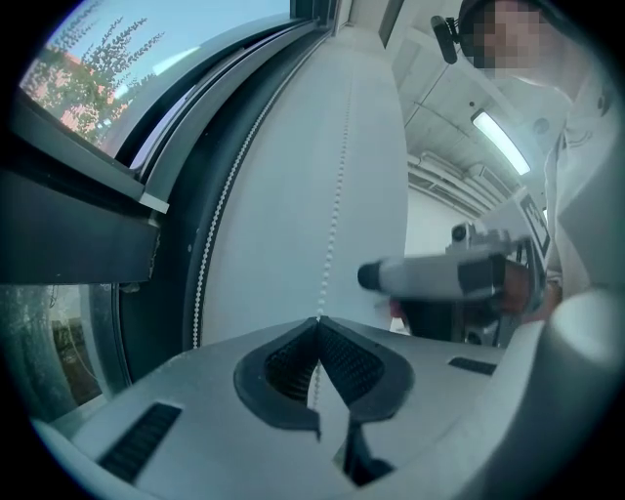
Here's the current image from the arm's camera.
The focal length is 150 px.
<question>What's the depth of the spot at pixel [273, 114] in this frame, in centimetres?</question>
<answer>18.3 centimetres</answer>
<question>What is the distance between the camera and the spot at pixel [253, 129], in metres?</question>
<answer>0.163 metres</answer>
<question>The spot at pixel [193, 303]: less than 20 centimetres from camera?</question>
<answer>Yes</answer>
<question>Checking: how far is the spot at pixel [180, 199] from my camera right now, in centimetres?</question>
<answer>12.1 centimetres</answer>
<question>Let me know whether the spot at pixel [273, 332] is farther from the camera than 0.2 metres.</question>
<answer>No</answer>
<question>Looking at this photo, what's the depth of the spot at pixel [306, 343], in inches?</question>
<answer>3.4 inches</answer>
